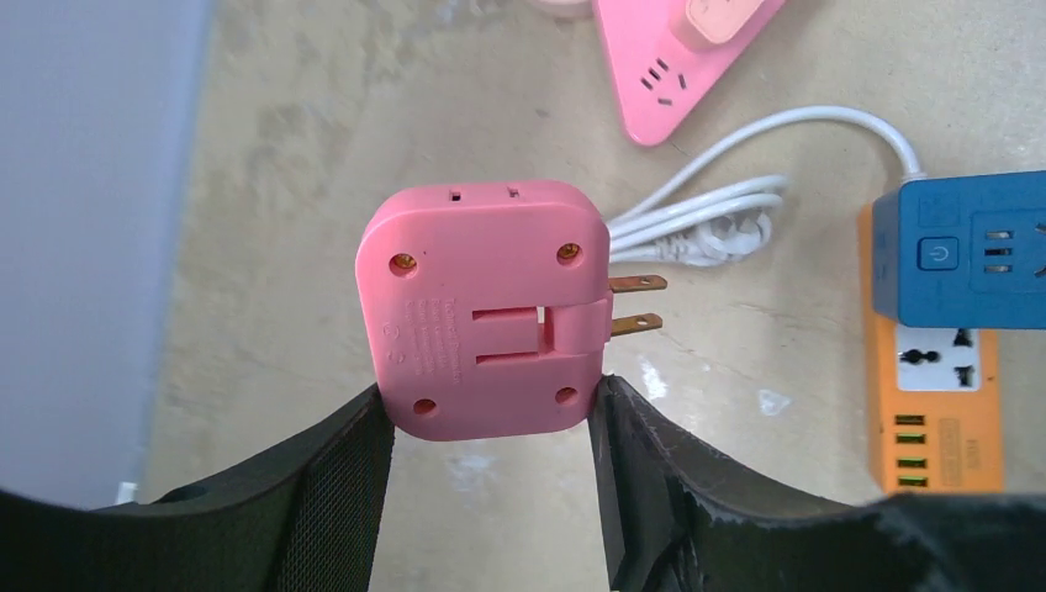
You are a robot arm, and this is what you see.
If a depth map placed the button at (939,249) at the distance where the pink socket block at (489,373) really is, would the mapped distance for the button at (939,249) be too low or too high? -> Too low
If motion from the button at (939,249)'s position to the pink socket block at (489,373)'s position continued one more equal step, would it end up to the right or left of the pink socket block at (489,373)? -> Left
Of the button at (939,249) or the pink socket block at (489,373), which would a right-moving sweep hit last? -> The button
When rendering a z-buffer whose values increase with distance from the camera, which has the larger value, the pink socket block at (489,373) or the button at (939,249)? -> The button
